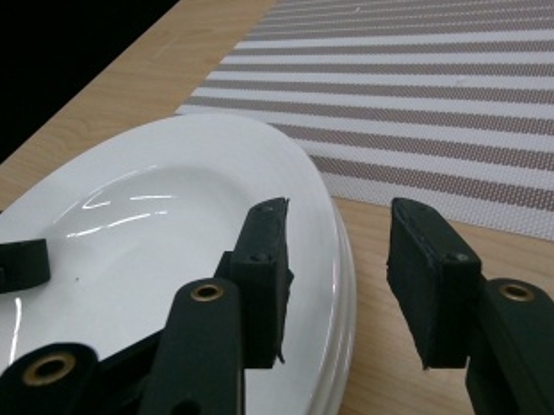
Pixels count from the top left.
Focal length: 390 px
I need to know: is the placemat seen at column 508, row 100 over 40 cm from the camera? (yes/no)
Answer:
No
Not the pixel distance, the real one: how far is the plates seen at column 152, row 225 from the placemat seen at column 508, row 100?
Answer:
20.6 cm
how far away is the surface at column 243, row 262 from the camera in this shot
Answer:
7.3 cm
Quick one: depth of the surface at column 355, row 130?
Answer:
23.4 cm
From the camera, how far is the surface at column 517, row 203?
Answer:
16.4 cm
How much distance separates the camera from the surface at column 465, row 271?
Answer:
6.9 cm
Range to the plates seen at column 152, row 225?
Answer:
21.7 cm
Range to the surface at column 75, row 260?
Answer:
21.7 cm
